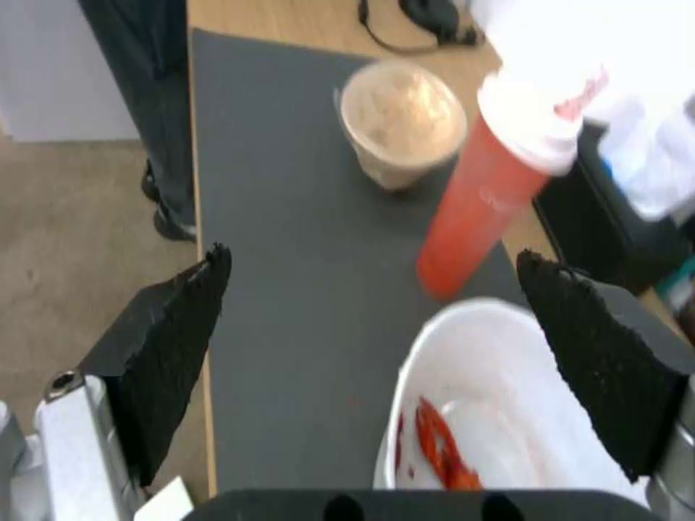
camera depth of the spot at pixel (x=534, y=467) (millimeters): 338
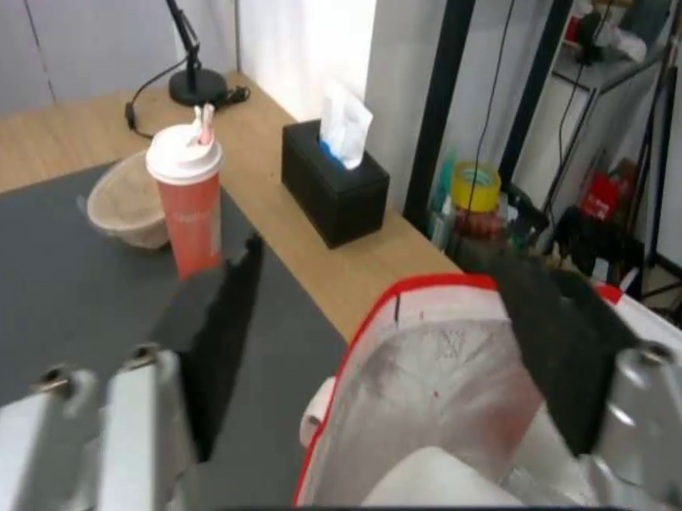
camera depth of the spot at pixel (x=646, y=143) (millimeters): 1979
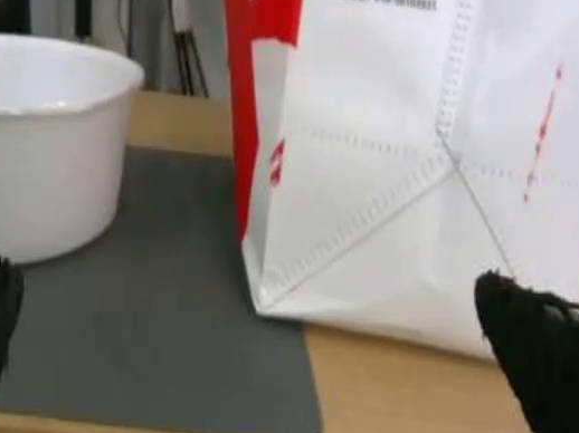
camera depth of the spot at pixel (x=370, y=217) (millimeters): 346
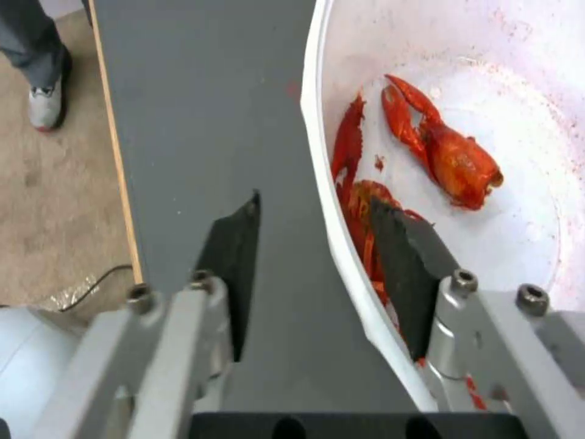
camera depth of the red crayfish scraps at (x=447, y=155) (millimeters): 179
